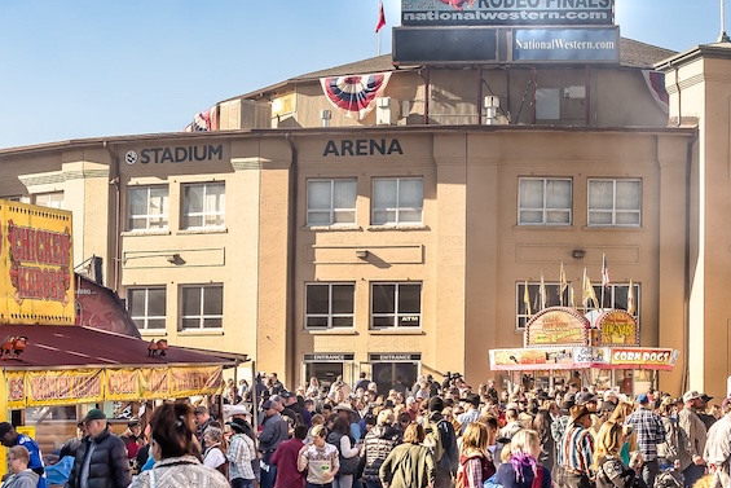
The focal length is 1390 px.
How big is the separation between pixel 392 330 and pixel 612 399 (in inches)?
827

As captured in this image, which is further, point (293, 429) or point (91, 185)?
point (91, 185)

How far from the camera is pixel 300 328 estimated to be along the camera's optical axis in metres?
42.8

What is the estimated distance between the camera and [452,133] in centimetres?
4194

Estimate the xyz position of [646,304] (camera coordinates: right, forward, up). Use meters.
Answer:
(8.28, 40.63, -1.77)

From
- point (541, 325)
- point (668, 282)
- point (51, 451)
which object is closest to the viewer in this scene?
point (51, 451)

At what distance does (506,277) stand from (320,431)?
24583 mm

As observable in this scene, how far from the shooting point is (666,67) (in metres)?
41.5

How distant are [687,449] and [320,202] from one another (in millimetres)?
26247

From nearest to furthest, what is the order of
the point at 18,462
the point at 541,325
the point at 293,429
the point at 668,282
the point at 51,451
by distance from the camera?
the point at 18,462 < the point at 293,429 < the point at 51,451 < the point at 541,325 < the point at 668,282

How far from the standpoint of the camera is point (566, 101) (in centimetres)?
4485

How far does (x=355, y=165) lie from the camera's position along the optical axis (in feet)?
141

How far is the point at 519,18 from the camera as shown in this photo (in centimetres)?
4519

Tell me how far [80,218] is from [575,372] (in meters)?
17.6

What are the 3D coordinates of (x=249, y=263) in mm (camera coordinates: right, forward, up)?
(-3508, 43193, -607)

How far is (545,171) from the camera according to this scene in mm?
41773

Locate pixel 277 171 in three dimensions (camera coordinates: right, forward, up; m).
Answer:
(-2.64, 43.33, 2.19)

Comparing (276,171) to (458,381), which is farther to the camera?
(276,171)

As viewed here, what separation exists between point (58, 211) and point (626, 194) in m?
21.6

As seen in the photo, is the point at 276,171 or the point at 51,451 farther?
the point at 276,171

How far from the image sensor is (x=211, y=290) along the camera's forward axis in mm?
44069

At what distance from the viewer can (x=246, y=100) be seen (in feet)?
165

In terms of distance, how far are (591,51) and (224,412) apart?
2356cm
